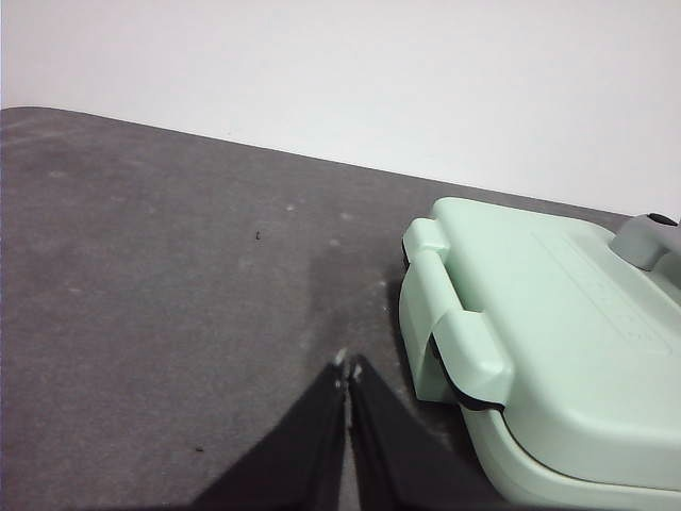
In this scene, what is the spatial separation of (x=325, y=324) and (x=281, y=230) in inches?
5.95

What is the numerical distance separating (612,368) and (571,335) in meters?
0.025

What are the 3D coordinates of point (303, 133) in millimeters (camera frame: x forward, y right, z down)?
(698, -65, -177)

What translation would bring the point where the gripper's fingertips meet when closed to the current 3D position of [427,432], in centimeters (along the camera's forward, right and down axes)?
(-4.0, 1.3, 0.1)

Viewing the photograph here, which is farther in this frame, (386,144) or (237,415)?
(386,144)

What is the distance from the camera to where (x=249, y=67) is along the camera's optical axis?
64.9 centimetres

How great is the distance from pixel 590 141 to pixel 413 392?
1.920ft

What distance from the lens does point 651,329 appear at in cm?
27.7

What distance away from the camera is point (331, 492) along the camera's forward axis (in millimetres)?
95

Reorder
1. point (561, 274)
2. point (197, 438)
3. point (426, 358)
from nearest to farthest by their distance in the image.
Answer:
point (197, 438)
point (426, 358)
point (561, 274)

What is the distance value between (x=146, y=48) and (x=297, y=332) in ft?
1.582

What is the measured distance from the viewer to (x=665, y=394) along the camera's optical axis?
0.741 feet

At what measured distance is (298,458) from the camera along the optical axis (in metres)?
0.076

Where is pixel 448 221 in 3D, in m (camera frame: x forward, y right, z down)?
(0.371, 0.077, -0.026)

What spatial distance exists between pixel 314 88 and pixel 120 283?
1.377 ft

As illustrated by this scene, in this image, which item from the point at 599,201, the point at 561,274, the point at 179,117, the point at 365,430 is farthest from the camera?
the point at 599,201

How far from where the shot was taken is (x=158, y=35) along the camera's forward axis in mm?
622

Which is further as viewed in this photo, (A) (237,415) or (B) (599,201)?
(B) (599,201)

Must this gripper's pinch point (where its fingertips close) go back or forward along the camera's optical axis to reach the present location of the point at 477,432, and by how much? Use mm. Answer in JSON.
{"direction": "forward", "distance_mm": 129}

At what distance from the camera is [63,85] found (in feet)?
2.105

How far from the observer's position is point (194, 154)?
618mm

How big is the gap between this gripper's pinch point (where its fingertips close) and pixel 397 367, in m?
0.224

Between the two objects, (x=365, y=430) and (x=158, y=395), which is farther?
(x=158, y=395)

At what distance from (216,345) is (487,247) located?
0.641ft

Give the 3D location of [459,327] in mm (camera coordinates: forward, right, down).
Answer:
(259, 59, 38)

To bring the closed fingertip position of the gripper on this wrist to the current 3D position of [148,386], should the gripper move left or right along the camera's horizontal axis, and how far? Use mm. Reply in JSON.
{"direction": "left", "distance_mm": 116}

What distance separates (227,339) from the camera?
0.329 m
